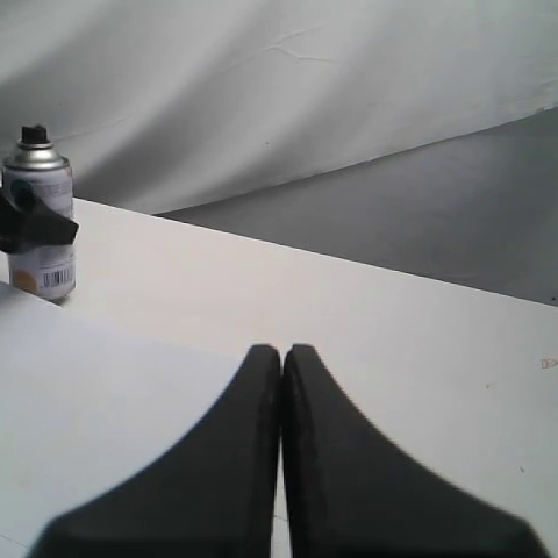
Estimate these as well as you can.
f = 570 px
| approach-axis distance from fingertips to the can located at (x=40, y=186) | 0.388 m |
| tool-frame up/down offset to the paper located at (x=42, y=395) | 0.181 m down |
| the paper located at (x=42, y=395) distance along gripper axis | 0.275 m |
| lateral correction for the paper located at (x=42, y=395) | Left |
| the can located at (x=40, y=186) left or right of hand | Left |
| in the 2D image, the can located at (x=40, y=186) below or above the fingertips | Above |
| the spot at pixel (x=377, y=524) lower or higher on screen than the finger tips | Lower |
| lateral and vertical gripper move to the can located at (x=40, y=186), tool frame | 0.198 m left, then 0.045 m down |
